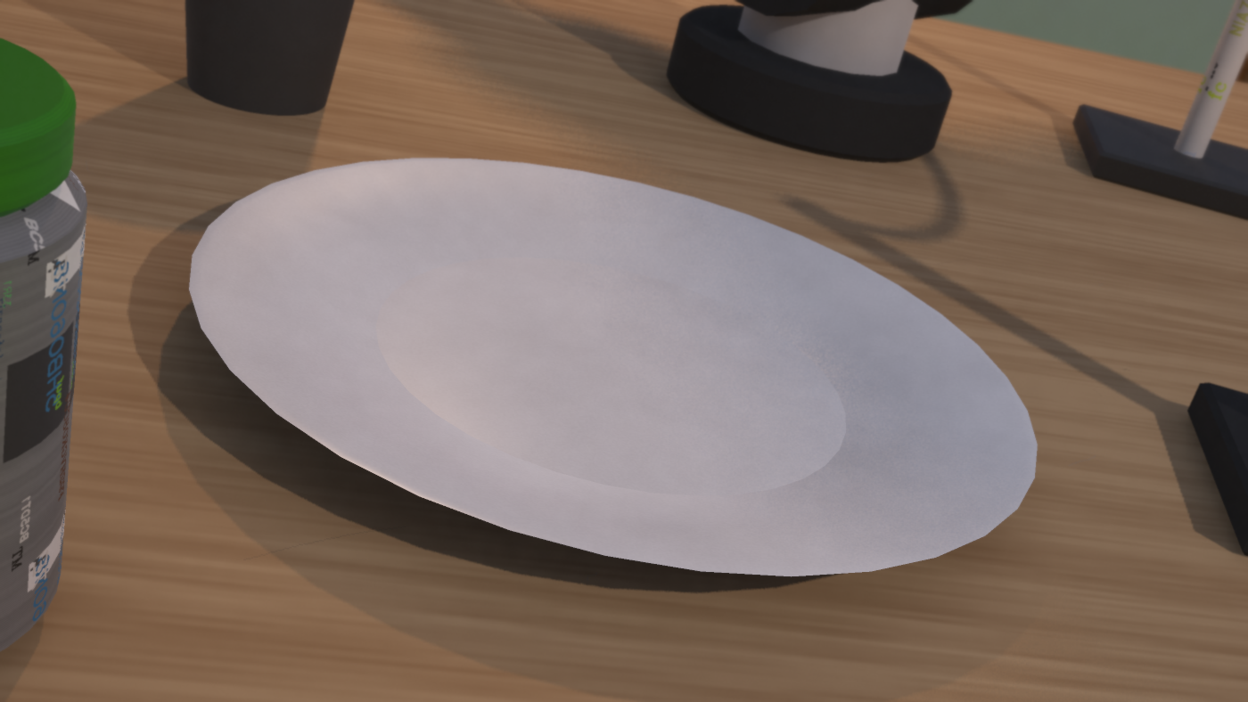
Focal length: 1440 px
The depth of the plate seen at x=613, y=366 is 43 centimetres.
The depth of point x=964, y=17 is 366 centimetres.
The depth of point x=910, y=594 is 36 centimetres.
The depth of point x=781, y=301 is 49 centimetres.
